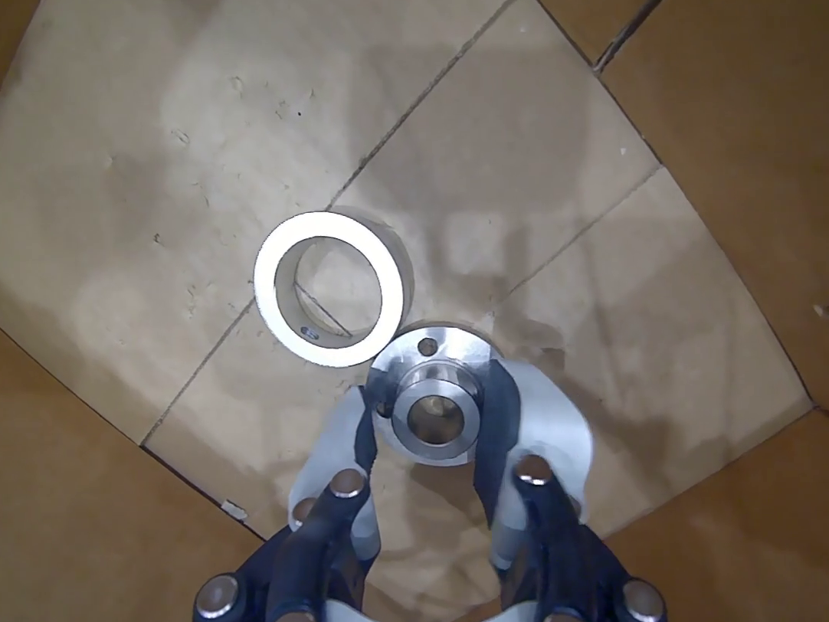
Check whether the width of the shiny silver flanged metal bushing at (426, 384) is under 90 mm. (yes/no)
Yes.
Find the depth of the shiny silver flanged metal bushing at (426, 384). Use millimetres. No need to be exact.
113 mm.
